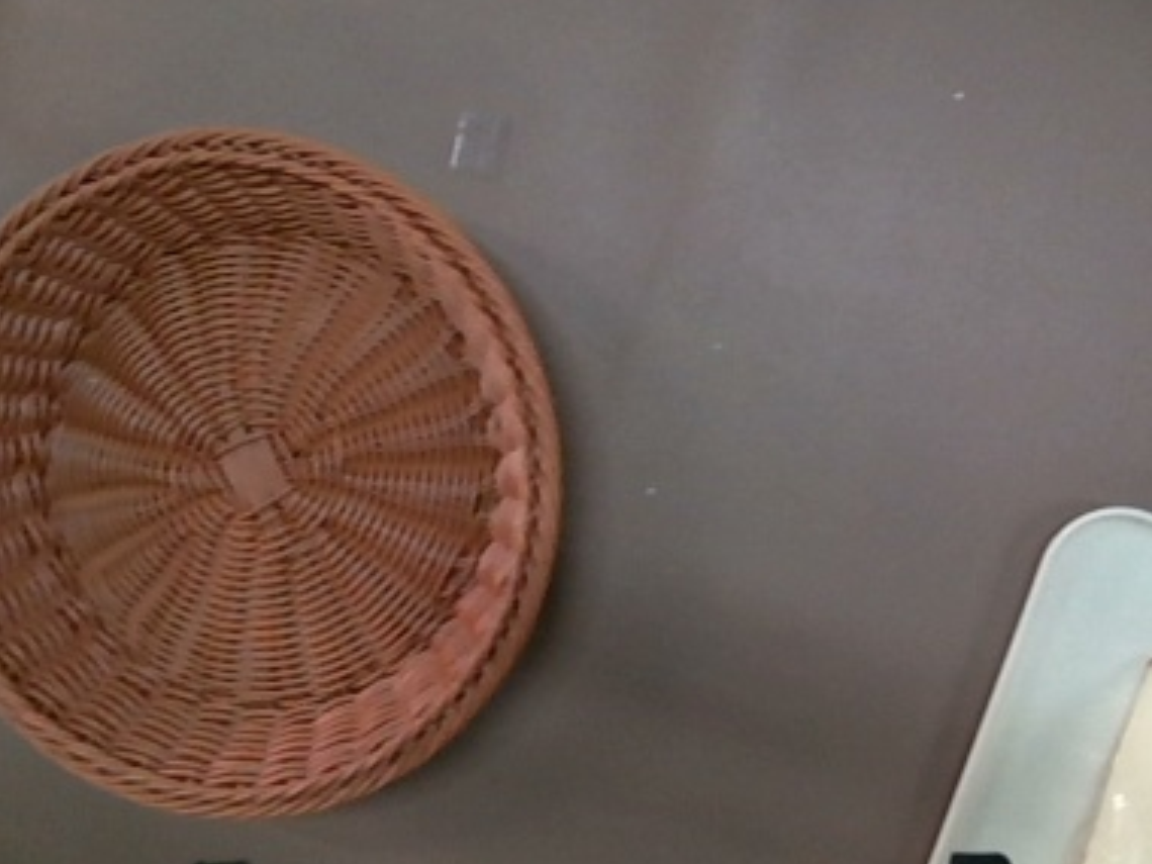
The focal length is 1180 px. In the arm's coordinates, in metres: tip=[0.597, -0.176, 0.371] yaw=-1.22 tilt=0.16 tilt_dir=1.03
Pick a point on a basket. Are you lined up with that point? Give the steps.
Basket: pixel (231, 428)
Where the gripper would land: (734, 524)
Error right in the image ≈ -0.230 m
Error up in the image ≈ 0.046 m
Image right, in the arm's axes = (cos(yaw), sin(yaw)) = (cos(-1.22), sin(-1.22)) = (0.344, -0.939)
Image up, in the arm's axes = (-sin(yaw), cos(yaw)) = (0.939, 0.344)
Move = error right × image right + error up × image up = -0.230 × (0.344, -0.939) + 0.046 × (0.939, 0.344) = (-0.036, 0.232) m
New position = tip + move = (0.597, -0.176) + (-0.036, 0.232) = (0.561, 0.056) m
Length of the move = √((-0.036)² + 0.232²) = 0.235 m
Lined up (within 0.02 m)? 0.235 ≥ 0.02, so no
